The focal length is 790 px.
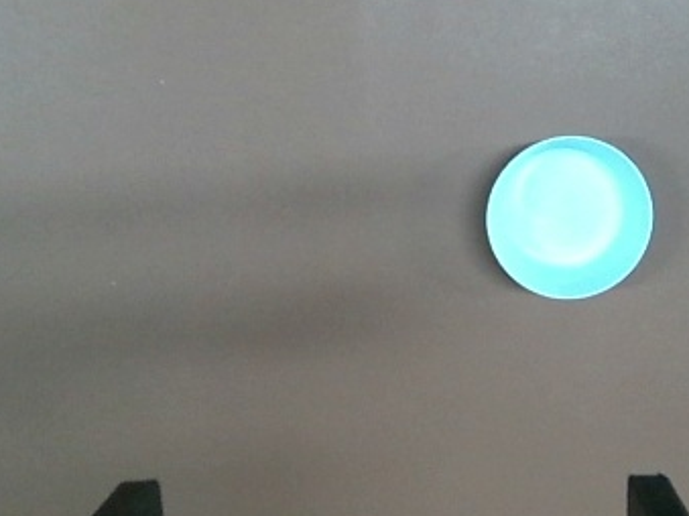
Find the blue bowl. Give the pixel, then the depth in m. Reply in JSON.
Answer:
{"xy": [570, 220], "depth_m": 0.588}

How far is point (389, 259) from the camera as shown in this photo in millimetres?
625

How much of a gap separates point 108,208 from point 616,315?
412 mm

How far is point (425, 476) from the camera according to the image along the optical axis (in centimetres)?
66.3

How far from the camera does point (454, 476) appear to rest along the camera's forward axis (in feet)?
2.162

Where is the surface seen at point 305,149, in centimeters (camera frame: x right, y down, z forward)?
(-2.8, -8.5, 61.5)

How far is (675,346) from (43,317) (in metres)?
0.512

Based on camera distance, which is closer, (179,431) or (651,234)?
(651,234)

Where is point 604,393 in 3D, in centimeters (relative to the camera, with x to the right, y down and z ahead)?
(21.1, 11.0, 62.4)

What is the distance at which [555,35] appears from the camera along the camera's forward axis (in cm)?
56.6

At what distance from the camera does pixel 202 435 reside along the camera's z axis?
0.682 metres

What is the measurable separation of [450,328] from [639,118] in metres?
0.221

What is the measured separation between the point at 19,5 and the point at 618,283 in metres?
0.511

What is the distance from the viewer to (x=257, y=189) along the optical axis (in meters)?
0.629

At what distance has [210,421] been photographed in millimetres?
678

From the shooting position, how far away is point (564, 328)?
617 mm

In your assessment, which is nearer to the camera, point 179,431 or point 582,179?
point 582,179

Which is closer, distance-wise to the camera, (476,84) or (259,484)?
(476,84)
